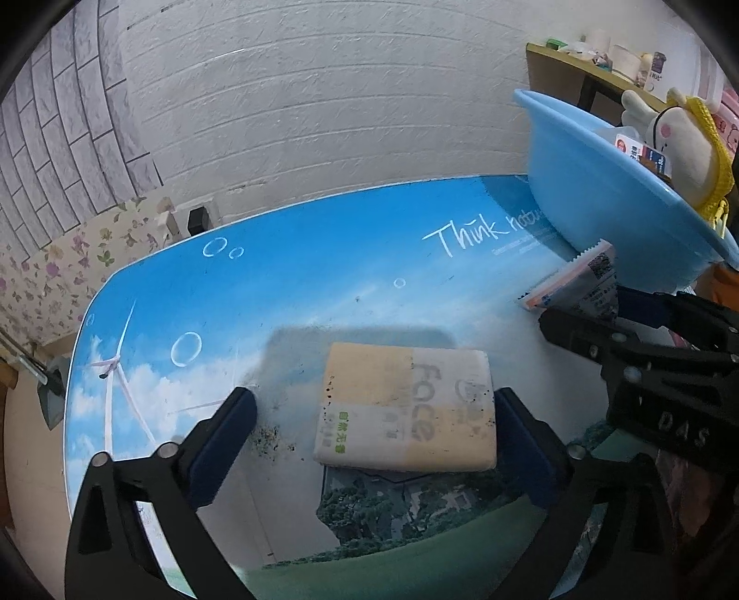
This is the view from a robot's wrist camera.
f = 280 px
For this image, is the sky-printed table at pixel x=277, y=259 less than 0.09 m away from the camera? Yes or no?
No
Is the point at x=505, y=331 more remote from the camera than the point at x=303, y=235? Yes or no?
No
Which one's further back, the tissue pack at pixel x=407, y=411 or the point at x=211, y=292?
My answer is the point at x=211, y=292.
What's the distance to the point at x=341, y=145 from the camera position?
I'd estimate 0.558 m.
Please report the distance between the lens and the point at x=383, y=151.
It's roughly 0.597 m from the lens.
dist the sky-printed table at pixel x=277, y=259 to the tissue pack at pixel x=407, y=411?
0.124 m
